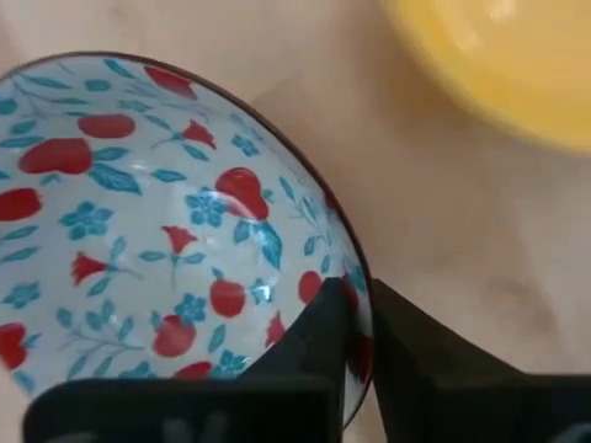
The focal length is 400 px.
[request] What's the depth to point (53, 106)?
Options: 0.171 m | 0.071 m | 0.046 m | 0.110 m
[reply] 0.110 m
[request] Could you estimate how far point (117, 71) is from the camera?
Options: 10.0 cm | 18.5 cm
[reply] 10.0 cm
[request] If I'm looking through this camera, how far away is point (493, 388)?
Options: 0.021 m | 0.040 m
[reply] 0.040 m
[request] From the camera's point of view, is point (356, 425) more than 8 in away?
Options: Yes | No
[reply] No
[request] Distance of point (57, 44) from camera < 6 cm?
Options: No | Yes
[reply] No
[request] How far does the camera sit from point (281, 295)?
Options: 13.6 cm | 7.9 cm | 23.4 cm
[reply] 13.6 cm
